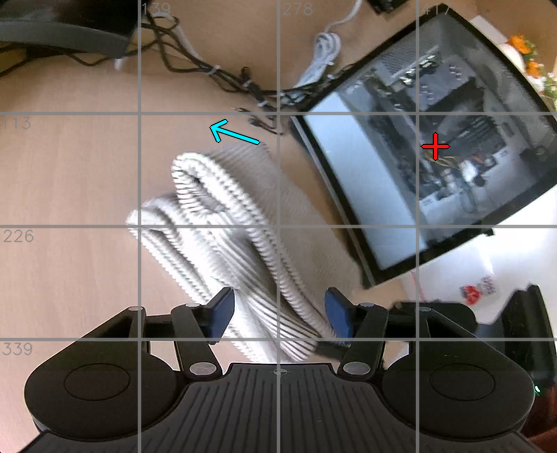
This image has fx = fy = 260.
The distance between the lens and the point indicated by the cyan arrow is 12.6 inches.
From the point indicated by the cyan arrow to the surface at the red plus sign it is 12.8 inches.
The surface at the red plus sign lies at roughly 12.9 inches from the camera.
